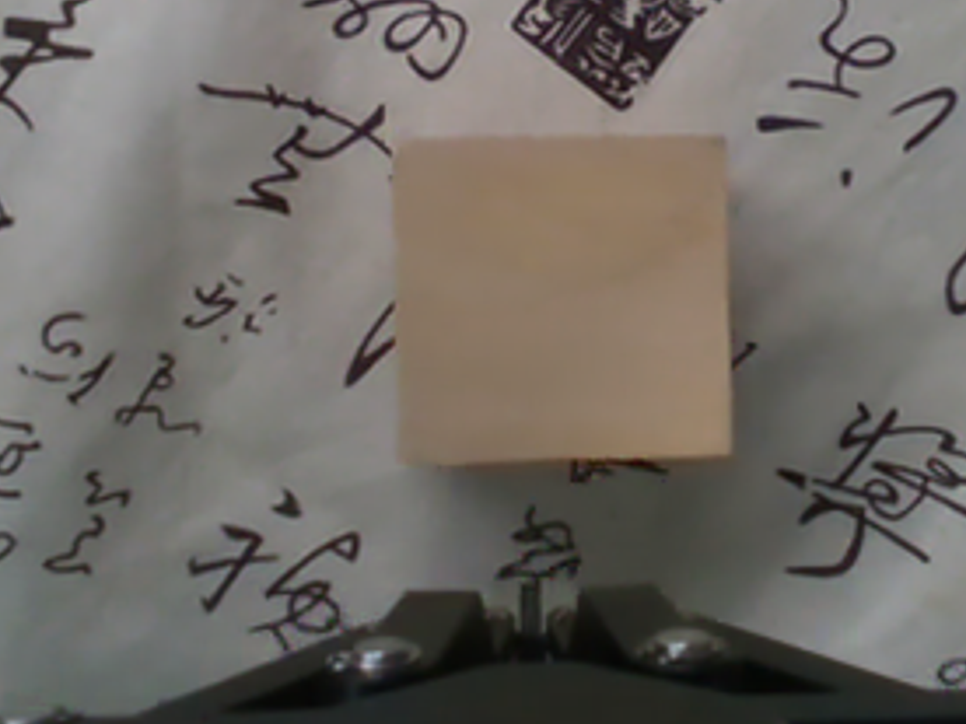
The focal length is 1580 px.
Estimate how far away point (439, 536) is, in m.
0.337
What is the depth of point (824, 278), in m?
0.343
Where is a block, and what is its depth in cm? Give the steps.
Location: (561, 229)
Edges: (397, 300), (726, 300)
Span in the image = 726 − 397 = 329 px
Real span ≈ 5.9 cm
Depth = focal length × real span / span in the image = 1580 × 5.9 / 329 = 28.3 cm
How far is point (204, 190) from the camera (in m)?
0.331
